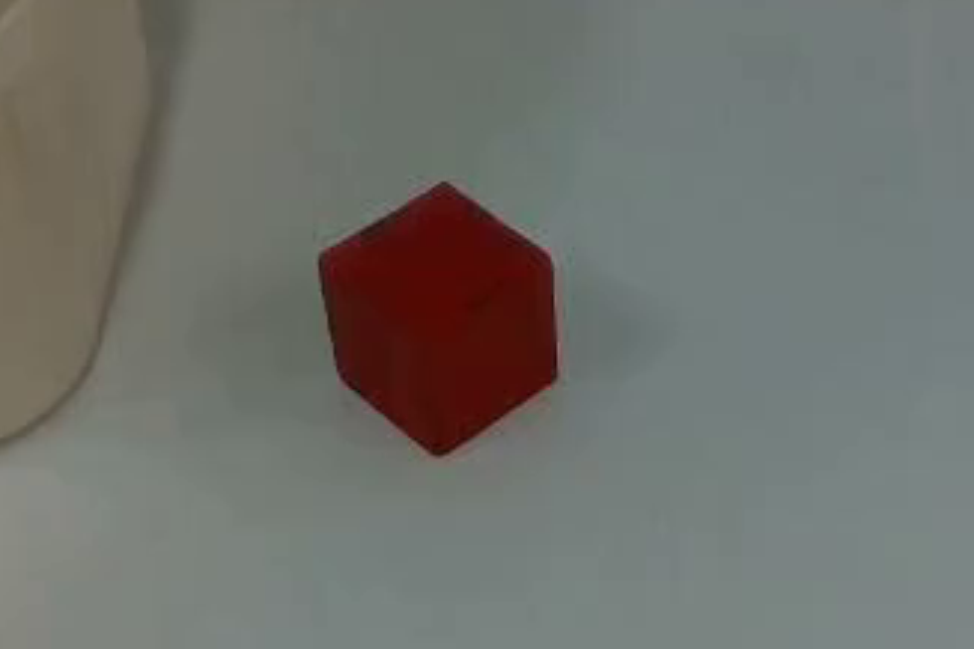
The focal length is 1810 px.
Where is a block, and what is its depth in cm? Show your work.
Pixel: (439, 317)
Edges: (383, 217), (506, 414)
Span in pixels = sqrt((506 - 383)**2 + (414 - 217)**2) = 232 px
True span ~ 6.8 cm
Depth = focal length * true span / span in pixels = 1810 * 6.8 / 232 = 53.1 cm
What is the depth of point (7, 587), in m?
0.51
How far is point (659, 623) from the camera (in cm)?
49.1
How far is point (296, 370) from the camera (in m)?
0.56
